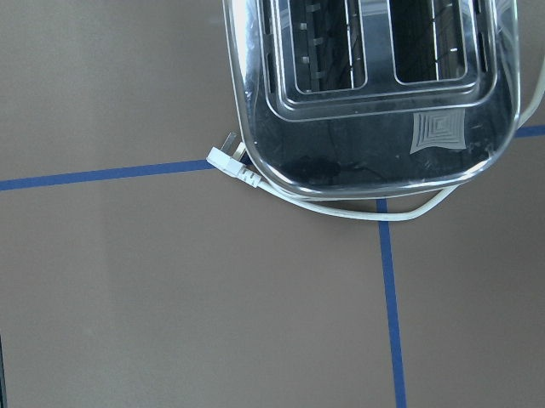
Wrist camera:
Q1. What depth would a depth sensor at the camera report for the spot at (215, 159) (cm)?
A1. About 37.6 centimeters.

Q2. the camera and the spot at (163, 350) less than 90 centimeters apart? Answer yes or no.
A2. Yes.

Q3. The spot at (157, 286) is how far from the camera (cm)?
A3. About 40.0 centimeters.

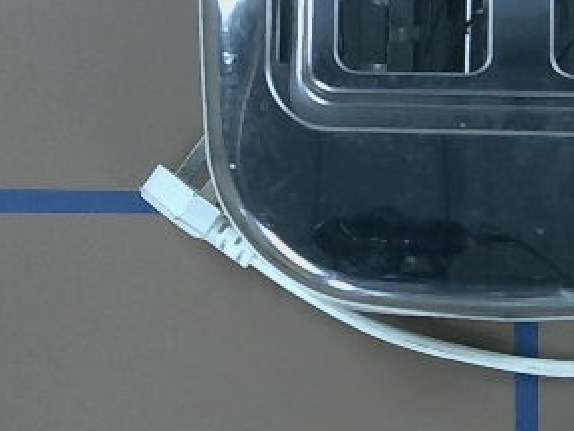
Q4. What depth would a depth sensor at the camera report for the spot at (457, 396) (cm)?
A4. About 39.3 centimeters.

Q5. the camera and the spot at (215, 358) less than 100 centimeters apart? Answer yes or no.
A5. Yes.

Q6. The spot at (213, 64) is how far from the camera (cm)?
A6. About 23.0 centimeters.

